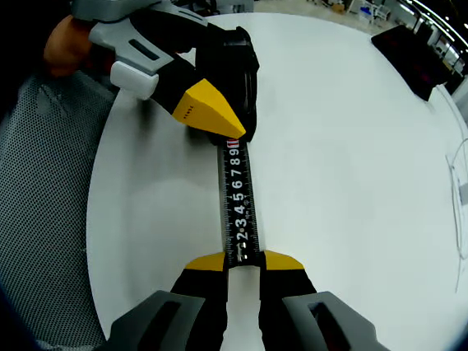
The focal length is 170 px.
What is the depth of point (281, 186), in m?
0.15
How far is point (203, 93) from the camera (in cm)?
10.2
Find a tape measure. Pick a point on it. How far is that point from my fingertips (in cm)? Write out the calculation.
Where the fingertips would meet: pixel (249, 244), depth ≈ 12.5 cm
Tape measure: pixel (241, 239), depth ≈ 10.9 cm
Ahead = object depth − fingertip depth = 10.9 − 12.5 = -1.6 cm
Right of the fingertips ≈ -0.6 cm
Down from the fingertips ≈ -1.2 cm
Straight-line distance = √(ahead² + right² + down²) = √((-1.6)² + (-0.6)² + (-1.2)²) = 2.1 cm
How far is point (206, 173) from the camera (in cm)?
15.4
